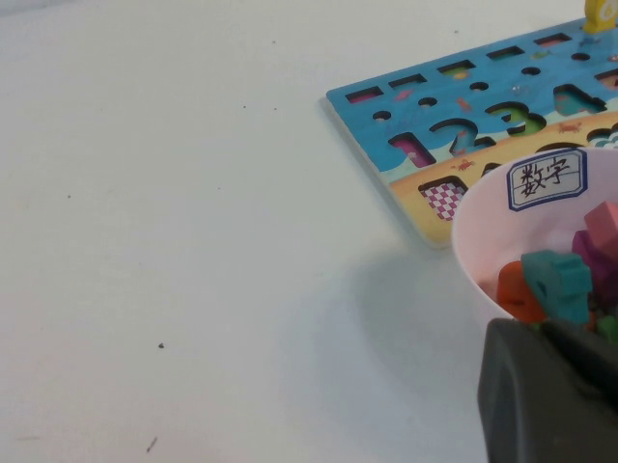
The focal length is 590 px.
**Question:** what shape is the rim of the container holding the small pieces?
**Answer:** the rim is curved and looks round.

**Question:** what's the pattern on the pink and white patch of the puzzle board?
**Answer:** a checkered pattern

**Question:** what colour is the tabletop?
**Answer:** white or off-white

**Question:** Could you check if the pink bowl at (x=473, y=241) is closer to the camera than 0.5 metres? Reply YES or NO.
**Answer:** YES

